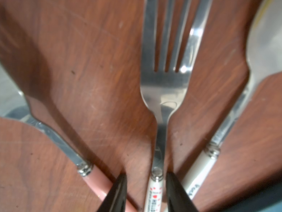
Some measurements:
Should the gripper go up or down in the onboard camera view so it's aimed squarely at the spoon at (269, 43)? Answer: up
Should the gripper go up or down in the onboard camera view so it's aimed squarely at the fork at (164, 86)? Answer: up
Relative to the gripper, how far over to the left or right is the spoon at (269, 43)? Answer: 49 mm right
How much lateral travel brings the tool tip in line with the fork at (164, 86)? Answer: 7 mm right
